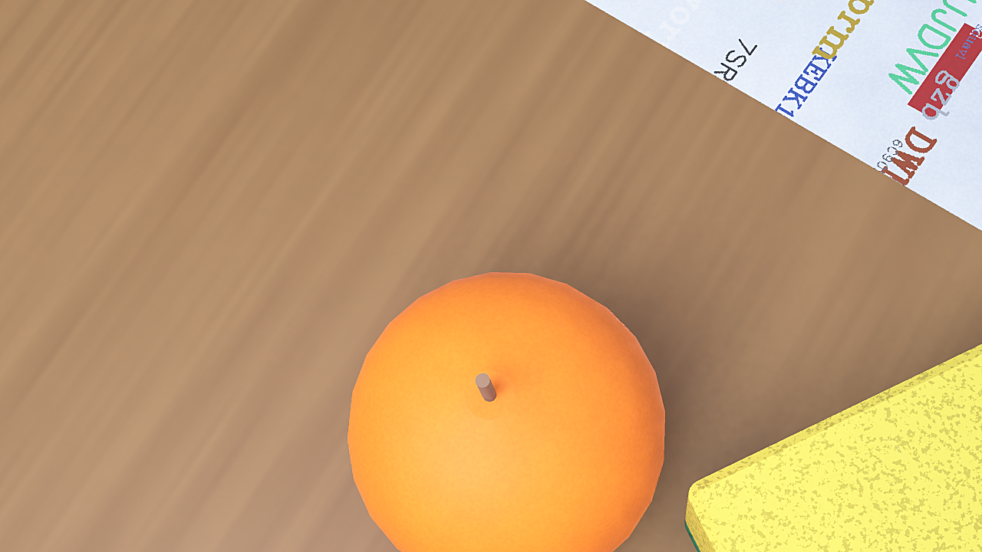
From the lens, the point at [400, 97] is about 320 millimetres away.
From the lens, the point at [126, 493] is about 296 millimetres away.
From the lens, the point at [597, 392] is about 237 millimetres away.
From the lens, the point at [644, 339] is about 294 millimetres away.
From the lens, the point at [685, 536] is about 279 millimetres away.
